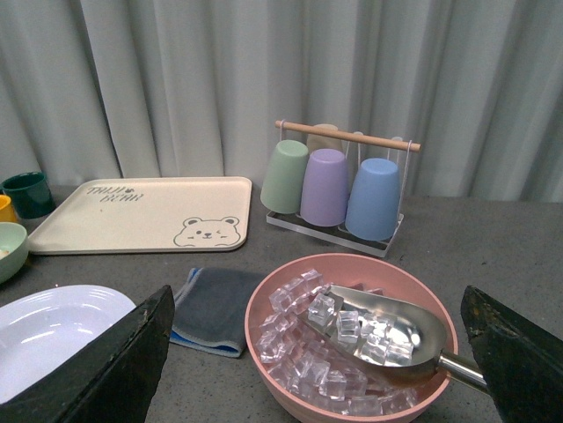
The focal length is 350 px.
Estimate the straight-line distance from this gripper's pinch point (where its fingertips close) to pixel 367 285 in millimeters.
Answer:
339

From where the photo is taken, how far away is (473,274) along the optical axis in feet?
1.787

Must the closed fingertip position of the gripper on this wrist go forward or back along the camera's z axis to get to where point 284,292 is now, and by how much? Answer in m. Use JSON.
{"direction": "forward", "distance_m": 0.298}

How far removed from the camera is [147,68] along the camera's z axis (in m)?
0.694

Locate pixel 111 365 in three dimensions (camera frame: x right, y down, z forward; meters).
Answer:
(-0.034, 0.030, 0.069)

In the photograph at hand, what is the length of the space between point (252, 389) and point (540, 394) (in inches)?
13.89

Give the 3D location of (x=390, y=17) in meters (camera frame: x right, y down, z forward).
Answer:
(0.199, -0.366, 0.640)

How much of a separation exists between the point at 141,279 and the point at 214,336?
0.181 m

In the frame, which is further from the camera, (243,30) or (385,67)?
(385,67)

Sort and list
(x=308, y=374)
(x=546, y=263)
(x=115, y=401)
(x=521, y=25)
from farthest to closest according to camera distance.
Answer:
(x=521, y=25) > (x=546, y=263) > (x=308, y=374) > (x=115, y=401)

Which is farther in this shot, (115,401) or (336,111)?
(336,111)

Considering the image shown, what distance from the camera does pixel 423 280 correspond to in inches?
20.99

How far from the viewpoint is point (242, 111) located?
2.355ft

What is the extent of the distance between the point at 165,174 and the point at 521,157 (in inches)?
30.33

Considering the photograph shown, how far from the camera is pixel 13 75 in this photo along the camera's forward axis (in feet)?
2.293

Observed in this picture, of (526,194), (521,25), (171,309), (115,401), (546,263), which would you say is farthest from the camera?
(526,194)

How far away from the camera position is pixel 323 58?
67.4cm

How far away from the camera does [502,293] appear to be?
20.00 inches

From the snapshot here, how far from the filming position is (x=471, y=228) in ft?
2.168

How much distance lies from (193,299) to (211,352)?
0.281 feet

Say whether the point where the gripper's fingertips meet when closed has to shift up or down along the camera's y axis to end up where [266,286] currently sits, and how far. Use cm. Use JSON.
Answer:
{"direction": "down", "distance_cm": 5.5}

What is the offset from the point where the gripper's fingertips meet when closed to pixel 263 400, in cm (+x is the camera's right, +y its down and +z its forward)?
(-2.7, 17.3, 26.9)

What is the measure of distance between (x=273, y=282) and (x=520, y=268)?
42.5cm

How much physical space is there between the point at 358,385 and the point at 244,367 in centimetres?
14.0

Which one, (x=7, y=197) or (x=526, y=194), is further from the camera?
(x=526, y=194)

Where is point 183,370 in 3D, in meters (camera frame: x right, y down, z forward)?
(-0.113, 0.178, 0.401)

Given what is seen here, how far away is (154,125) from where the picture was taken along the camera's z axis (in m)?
0.756
